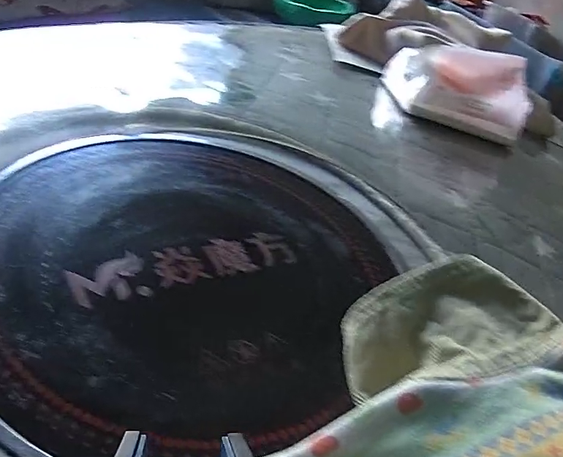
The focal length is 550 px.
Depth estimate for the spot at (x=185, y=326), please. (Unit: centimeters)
21.8 centimeters
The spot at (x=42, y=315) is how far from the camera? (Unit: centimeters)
20.1 centimeters
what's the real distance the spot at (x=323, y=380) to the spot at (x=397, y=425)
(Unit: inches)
1.8 inches
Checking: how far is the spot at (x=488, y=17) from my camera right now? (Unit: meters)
1.555 meters
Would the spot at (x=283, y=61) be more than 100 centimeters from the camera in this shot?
No
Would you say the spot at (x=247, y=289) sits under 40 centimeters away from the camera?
Yes
